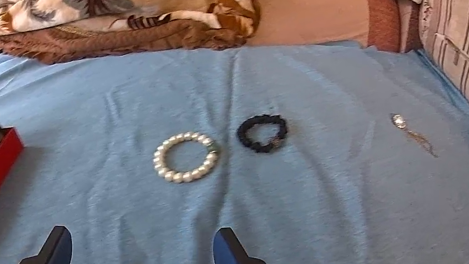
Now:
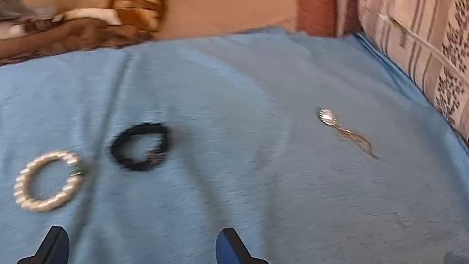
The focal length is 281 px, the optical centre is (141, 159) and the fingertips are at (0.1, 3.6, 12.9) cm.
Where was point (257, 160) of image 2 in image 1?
[352, 150]
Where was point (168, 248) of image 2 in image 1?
[295, 212]
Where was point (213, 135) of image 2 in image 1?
[317, 128]
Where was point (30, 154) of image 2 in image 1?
[160, 134]
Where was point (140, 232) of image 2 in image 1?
[272, 200]
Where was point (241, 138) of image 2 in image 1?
[337, 132]
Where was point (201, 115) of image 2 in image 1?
[305, 112]
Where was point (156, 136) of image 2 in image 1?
[274, 125]
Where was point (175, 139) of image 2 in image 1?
[289, 130]
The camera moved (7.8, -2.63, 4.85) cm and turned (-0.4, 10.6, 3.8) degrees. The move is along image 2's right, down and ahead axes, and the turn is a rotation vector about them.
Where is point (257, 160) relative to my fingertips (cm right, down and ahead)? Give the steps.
Match in image 1: (352, 150)
Lens distortion: too large to triangulate
Estimated depth ≈ 23.3 cm
Right of the camera ≈ 10.2 cm
Down from the camera ≈ 0.1 cm
Offset = (right, down, depth) - fingertips = (10.2, 0.1, 23.3) - (0.1, 3.6, 12.9) = (10.1, -3.5, 10.4) cm
Between the fingers? no
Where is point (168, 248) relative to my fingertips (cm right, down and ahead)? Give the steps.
Match in image 1: (295, 212)
Lens distortion: too large to triangulate
Estimated depth ≈ 19.3 cm
Right of the camera ≈ 1.9 cm
Down from the camera ≈ 6.3 cm
Offset = (right, down, depth) - fingertips = (1.9, 6.3, 19.3) - (0.1, 3.6, 12.9) = (1.8, 2.7, 6.4) cm
Between the fingers? no
